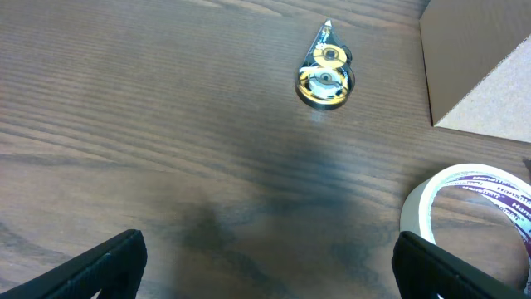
If you want to line up with the white tape roll, is it a left or a right move? Right
what depth is the white tape roll at 6.9 inches
